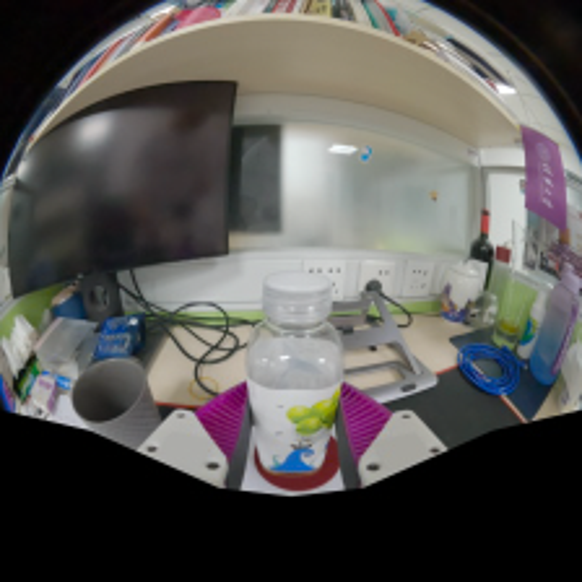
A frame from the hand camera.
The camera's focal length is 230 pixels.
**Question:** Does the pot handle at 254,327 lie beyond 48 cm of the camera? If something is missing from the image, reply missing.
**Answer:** missing

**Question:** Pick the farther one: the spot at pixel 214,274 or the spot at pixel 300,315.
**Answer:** The spot at pixel 214,274 is further.

